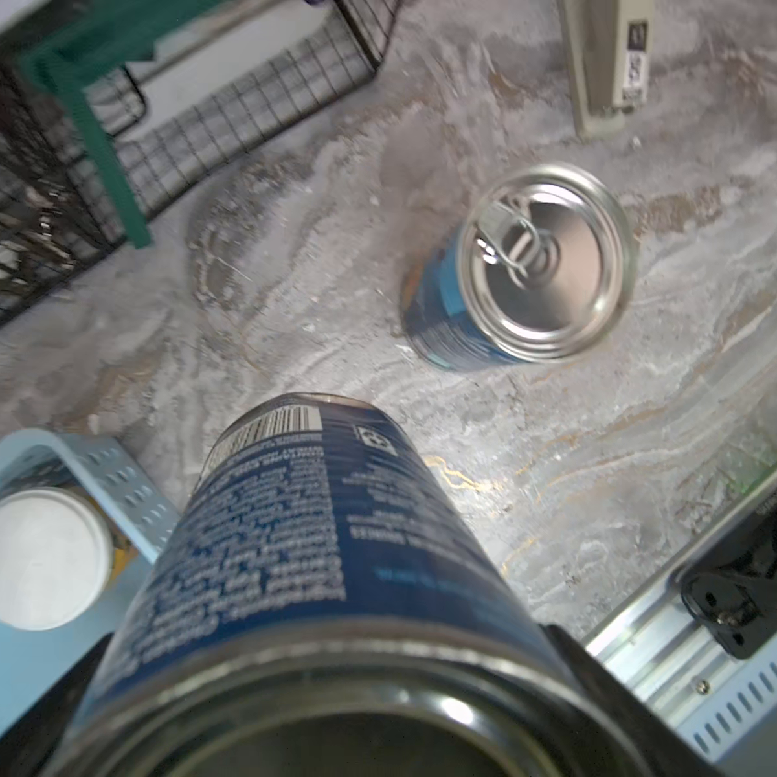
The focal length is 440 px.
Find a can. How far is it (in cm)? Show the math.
Location: (521, 292)
Endpoints: (462, 224), (593, 345)
Size in pixels = √((593 - 462)² + (345 - 224)²) = 178 px
Actual size ≈ 7.9 cm
Distance from the camera = focal length × actual size / size in pixels = 440 × 7.9 / 178 = 19.5 cm
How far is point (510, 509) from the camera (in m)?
0.311
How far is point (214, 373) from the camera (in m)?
0.296
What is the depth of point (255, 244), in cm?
29.6
